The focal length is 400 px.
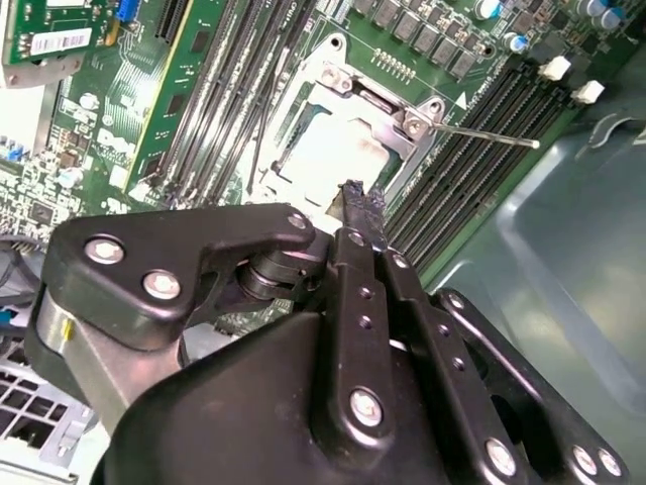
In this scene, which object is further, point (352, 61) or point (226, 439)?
point (352, 61)

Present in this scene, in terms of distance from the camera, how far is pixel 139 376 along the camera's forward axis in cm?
6.6

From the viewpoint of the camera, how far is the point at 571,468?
0.243ft

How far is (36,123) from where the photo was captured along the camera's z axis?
196 millimetres

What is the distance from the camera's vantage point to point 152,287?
69 mm

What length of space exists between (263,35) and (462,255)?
15.6 cm

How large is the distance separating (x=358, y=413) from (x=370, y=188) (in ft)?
0.53

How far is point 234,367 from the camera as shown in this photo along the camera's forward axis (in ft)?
0.22

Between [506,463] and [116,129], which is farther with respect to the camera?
[116,129]

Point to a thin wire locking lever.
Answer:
(495,135)

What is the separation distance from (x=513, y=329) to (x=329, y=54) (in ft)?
0.49

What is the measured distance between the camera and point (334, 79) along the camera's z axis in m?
0.18

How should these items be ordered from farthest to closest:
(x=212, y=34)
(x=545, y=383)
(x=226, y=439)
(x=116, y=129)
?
(x=116, y=129) > (x=212, y=34) > (x=545, y=383) > (x=226, y=439)

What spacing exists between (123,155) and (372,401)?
0.647 ft

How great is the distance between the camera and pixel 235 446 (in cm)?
5.6

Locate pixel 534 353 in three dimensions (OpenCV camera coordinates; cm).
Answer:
(8.5, 4.5, 15.9)

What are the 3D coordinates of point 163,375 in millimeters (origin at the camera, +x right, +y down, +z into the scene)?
(-27, 23, 68)

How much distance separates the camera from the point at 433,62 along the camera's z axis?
0.601ft
